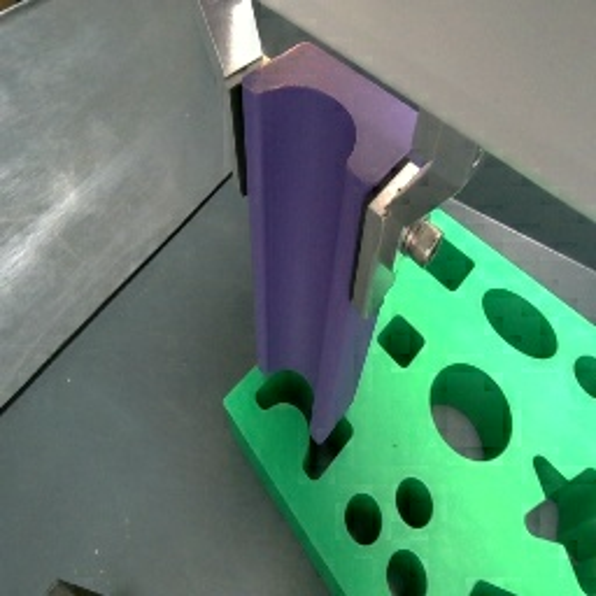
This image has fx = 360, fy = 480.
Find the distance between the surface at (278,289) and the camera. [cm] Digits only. 20.1
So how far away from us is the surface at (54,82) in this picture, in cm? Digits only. 34.7
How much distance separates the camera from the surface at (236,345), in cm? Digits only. 33.0
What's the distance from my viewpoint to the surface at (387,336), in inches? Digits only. 11.3
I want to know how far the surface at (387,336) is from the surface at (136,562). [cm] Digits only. 22.1
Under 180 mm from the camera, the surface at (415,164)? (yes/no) Yes.
